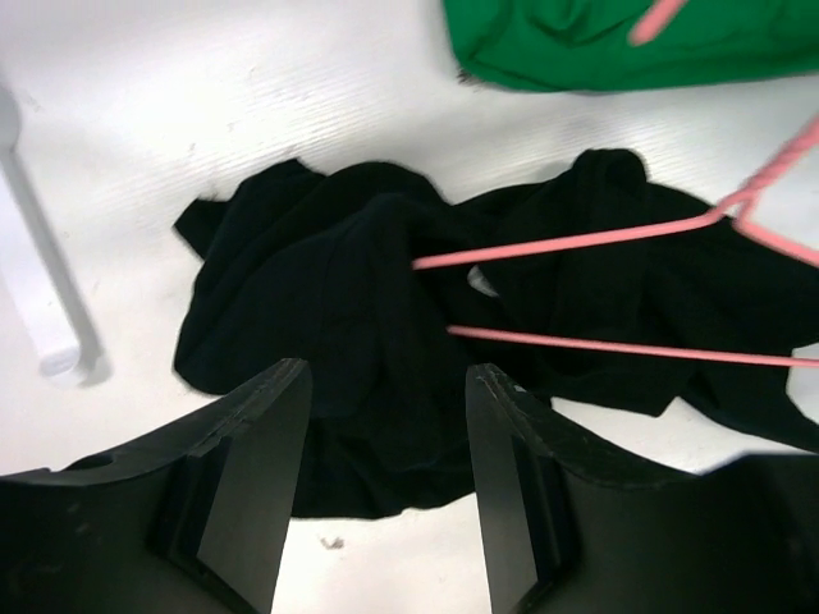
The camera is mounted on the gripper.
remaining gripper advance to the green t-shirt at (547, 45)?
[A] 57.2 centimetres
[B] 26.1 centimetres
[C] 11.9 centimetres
B

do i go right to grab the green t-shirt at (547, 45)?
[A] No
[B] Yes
B

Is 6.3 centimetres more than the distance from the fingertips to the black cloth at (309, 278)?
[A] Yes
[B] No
B

